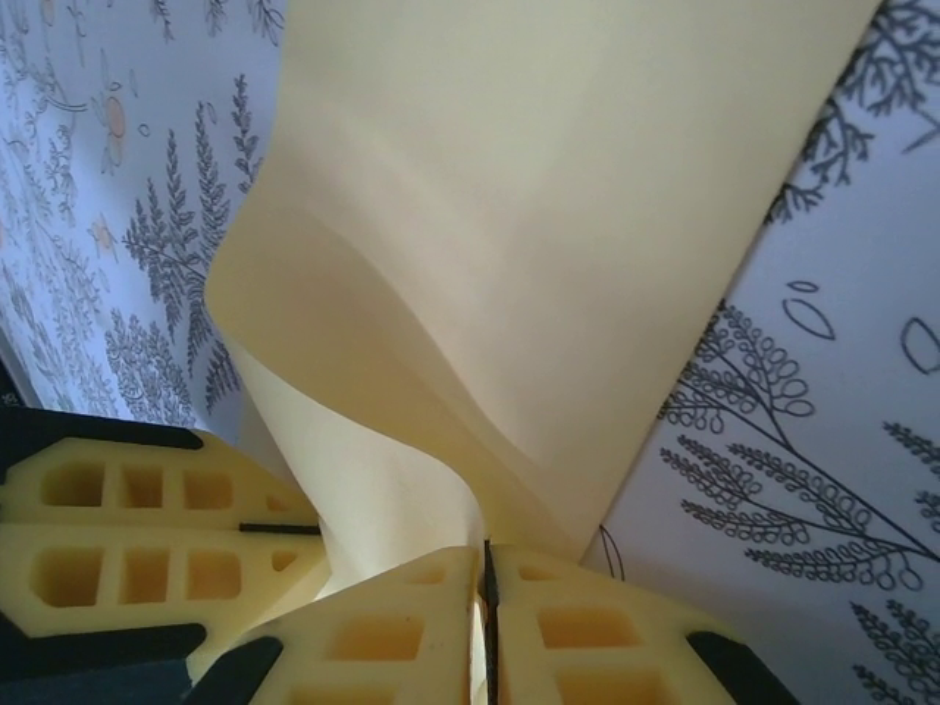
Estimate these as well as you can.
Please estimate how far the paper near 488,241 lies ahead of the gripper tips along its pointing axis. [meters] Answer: 0.017
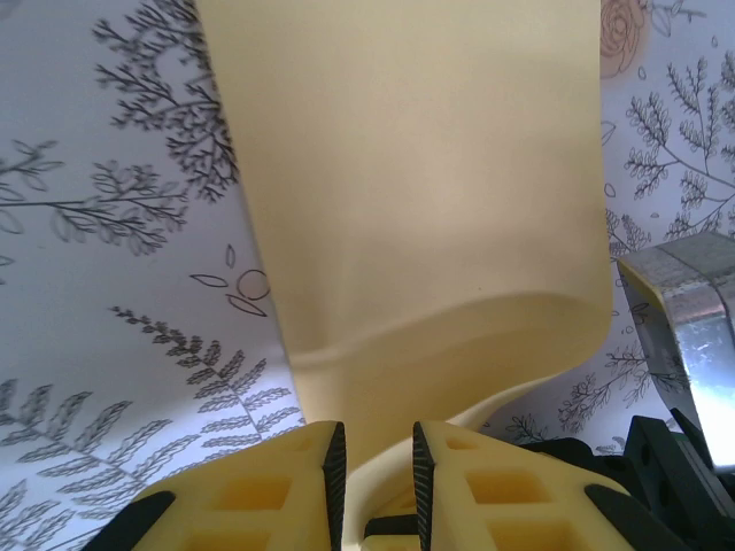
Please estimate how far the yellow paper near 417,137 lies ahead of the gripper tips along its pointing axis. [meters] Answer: 0.045
